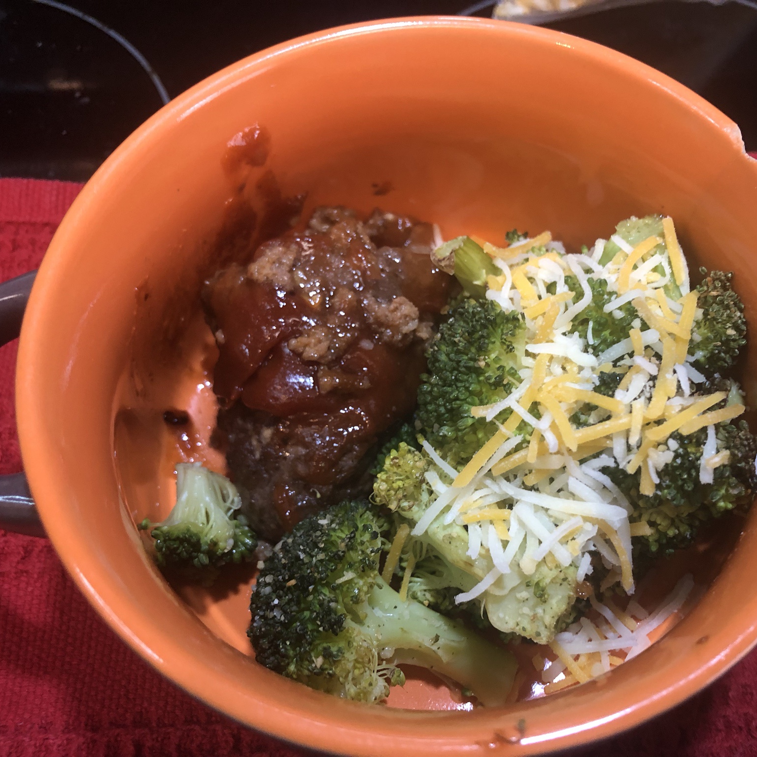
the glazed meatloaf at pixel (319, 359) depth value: 15.5 centimeters
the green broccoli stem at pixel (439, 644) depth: 15.5 centimeters
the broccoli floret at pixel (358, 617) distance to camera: 15.3 centimeters
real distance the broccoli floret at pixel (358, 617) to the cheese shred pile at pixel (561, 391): 5.3 centimeters
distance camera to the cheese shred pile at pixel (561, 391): 14.5 centimeters
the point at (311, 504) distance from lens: 16.0 centimeters
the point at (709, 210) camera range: 15.3 centimeters
